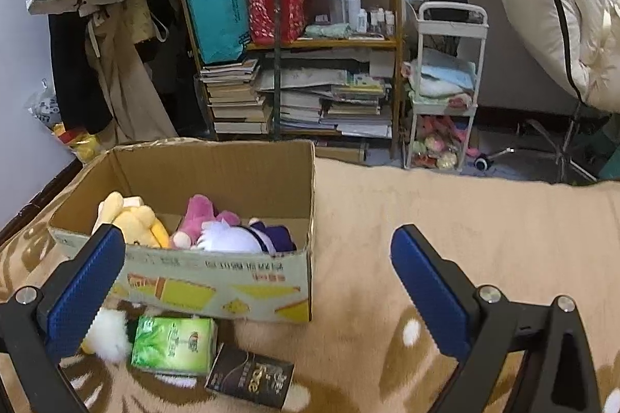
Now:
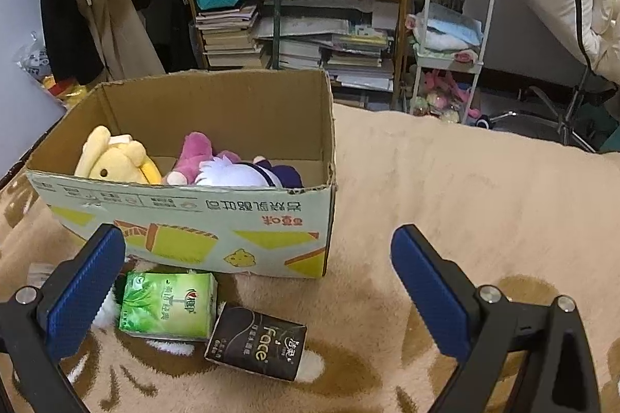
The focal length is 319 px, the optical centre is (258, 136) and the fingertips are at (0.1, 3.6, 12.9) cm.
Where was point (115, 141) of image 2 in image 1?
[127, 204]
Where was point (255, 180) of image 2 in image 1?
[247, 244]
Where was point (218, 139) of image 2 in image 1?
[219, 200]
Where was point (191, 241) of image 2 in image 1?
[193, 293]
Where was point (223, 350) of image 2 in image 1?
[221, 382]
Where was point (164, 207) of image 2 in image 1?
[170, 265]
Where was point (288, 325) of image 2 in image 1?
[277, 362]
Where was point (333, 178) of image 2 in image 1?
[311, 243]
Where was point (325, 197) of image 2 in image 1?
[302, 260]
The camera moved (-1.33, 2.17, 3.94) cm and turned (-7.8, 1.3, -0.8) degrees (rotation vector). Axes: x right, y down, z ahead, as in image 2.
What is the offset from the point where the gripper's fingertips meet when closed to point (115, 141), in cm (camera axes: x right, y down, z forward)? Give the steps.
Match in image 1: (127, 204)
Lens distortion: too large to triangulate
Estimated depth ≈ 24.3 cm
Right of the camera ≈ -11.7 cm
Down from the camera ≈ 0.4 cm
Offset = (right, down, depth) - fingertips = (-11.7, 0.4, 24.3) - (0.1, 3.6, 12.9) = (-11.8, -3.2, 11.4) cm
Is that point where the fingertips would close? no
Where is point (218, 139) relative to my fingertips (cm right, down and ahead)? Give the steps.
Match in image 1: (219, 200)
Lens distortion: too large to triangulate
Estimated depth ≈ 33.9 cm
Right of the camera = (x - centre x) · depth / focal length = (218 - 258) · 33.9 / 319 = -4.3 cm
Down from the camera = (y - centre y) · depth / focal length = (139 - 136) · 33.9 / 319 = 0.3 cm
Offset = (right, down, depth) - fingertips = (-4.3, 0.3, 33.9) - (0.1, 3.6, 12.9) = (-4.4, -3.3, 21.0) cm
Is that point where the fingertips would close? no
